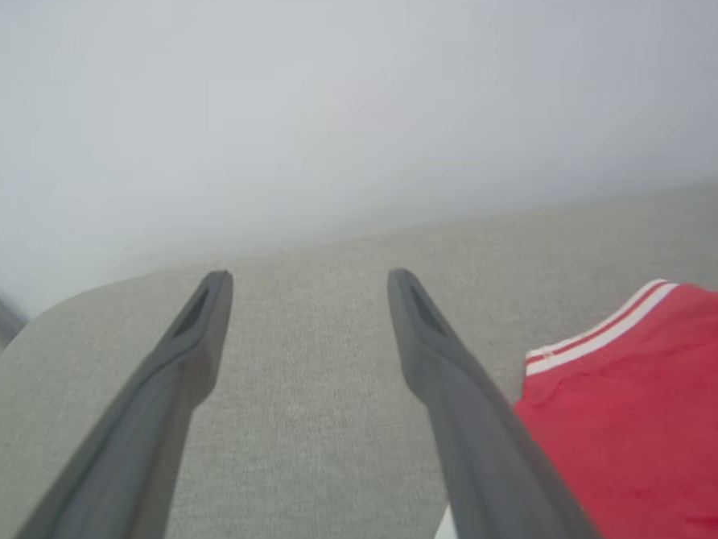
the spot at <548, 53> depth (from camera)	507 millimeters
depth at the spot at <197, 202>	565 millimeters
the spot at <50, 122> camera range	462 millimeters
